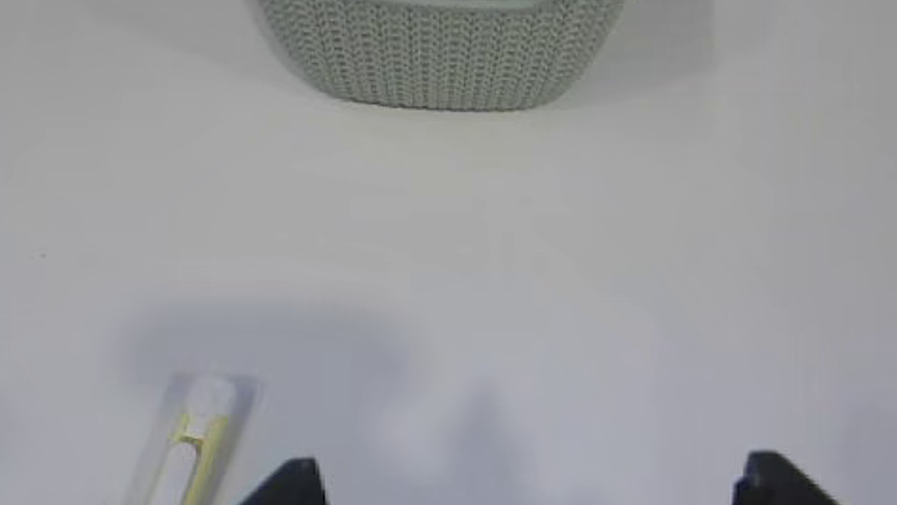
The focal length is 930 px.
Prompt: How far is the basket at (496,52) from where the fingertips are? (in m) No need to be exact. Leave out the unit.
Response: 0.25

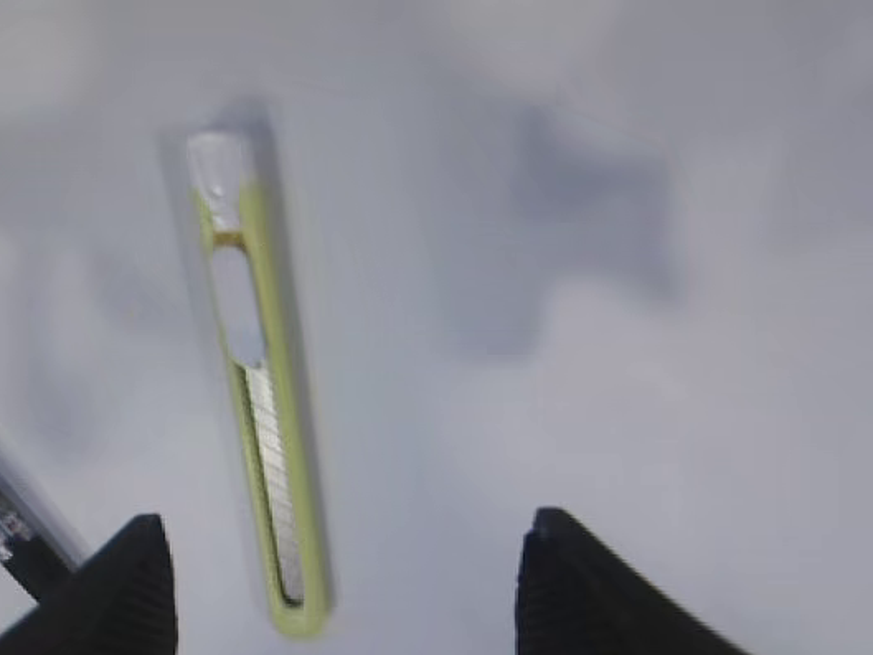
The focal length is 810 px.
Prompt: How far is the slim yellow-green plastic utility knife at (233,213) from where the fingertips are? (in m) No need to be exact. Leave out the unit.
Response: 0.09

